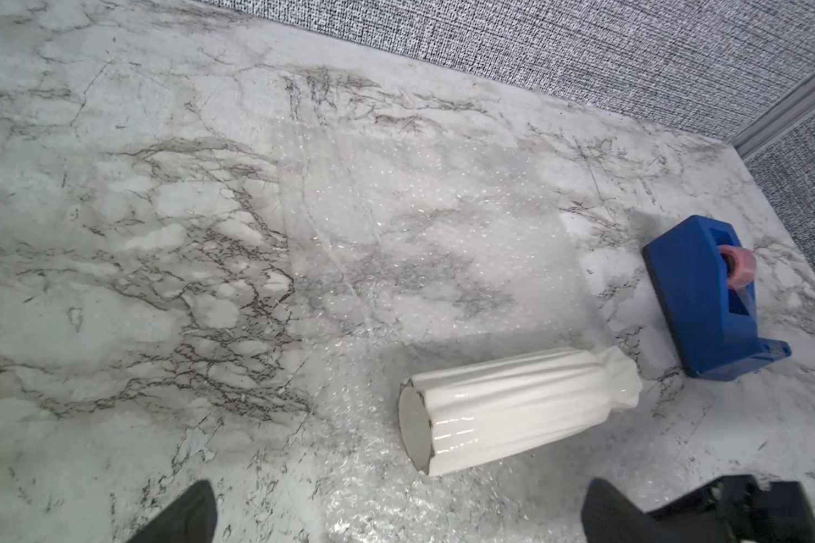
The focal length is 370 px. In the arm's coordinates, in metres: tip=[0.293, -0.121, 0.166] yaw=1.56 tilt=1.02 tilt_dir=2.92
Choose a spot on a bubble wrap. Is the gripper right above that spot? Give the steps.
Bubble wrap: pixel (425, 238)
Going straight down, the gripper lands at: (309, 501)
Error right in the image ≈ 0.082 m
Error up in the image ≈ 0.194 m
Image right, in the arm's axes = (cos(yaw), sin(yaw)) = (cos(1.56), sin(1.56)) = (0.011, 1.000)
Image up, in the arm's axes = (-sin(yaw), cos(yaw)) = (-1.000, 0.011)
Move = error right × image right + error up × image up = 0.082 × (0.011, 1.000) + 0.194 × (-1.000, 0.011) = (-0.193, 0.084) m
New position = tip + move = (0.293, -0.121) + (-0.193, 0.084) = (0.100, -0.037) m
Distance to move = √((-0.193)² + 0.084²) = 0.210 m
Lined up (within 0.02 m)? 0.210 ≥ 0.02, so no
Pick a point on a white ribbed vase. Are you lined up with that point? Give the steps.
White ribbed vase: pixel (516, 410)
Going straight down, the gripper lands at: (309, 501)
Error right in the image ≈ 0.117 m
Error up in the image ≈ 0.046 m
Image right, in the arm's axes = (cos(yaw), sin(yaw)) = (cos(1.56), sin(1.56)) = (0.011, 1.000)
Image up, in the arm's axes = (-sin(yaw), cos(yaw)) = (-1.000, 0.011)
Move = error right × image right + error up × image up = 0.117 × (0.011, 1.000) + 0.046 × (-1.000, 0.011) = (-0.045, 0.118) m
New position = tip + move = (0.293, -0.121) + (-0.045, 0.118) = (0.248, -0.003) m
Distance to move = √((-0.045)² + 0.118²) = 0.126 m
Lined up (within 0.02 m)? 0.126 ≥ 0.02, so no
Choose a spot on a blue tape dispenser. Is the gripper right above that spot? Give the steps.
Blue tape dispenser: pixel (709, 302)
Going straight down, the gripper lands at: (309, 501)
Error right in the image ≈ 0.360 m
Error up in the image ≈ 0.158 m
Image right, in the arm's axes = (cos(yaw), sin(yaw)) = (cos(1.56), sin(1.56)) = (0.011, 1.000)
Image up, in the arm's axes = (-sin(yaw), cos(yaw)) = (-1.000, 0.011)
Move = error right × image right + error up × image up = 0.360 × (0.011, 1.000) + 0.158 × (-1.000, 0.011) = (-0.154, 0.362) m
New position = tip + move = (0.293, -0.121) + (-0.154, 0.362) = (0.139, 0.241) m
Distance to move = √((-0.154)² + 0.362²) = 0.393 m
Lined up (within 0.02 m)? 0.393 ≥ 0.02, so no
